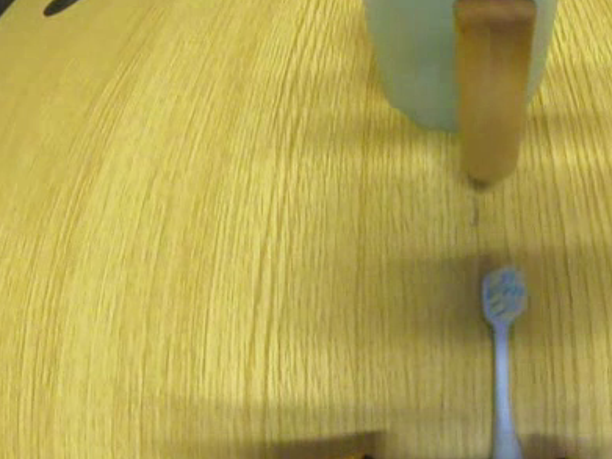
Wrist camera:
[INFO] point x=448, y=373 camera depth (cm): 18
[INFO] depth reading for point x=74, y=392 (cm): 23
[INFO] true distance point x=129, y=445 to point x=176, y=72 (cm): 25
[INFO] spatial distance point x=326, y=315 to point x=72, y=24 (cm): 42
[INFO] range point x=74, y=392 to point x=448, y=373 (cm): 19
